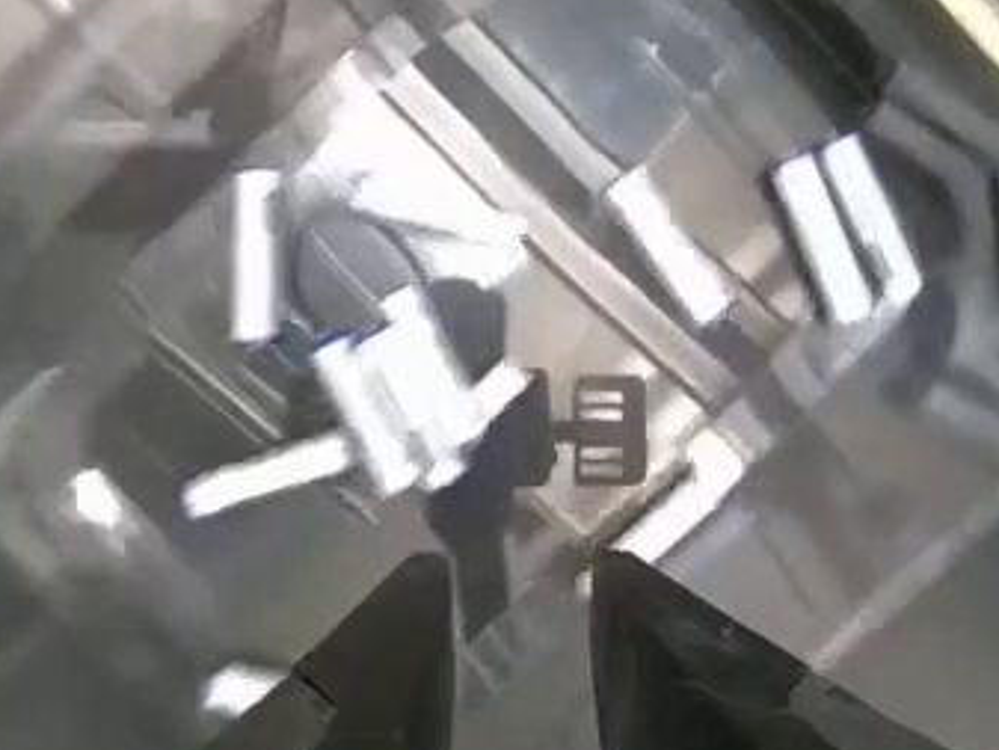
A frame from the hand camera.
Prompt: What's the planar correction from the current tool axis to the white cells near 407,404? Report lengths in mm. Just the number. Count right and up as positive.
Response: [-14, -22]

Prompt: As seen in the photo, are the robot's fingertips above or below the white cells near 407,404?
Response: below

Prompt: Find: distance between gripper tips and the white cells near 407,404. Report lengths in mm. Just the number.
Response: 133

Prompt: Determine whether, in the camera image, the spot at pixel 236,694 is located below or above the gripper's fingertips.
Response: below

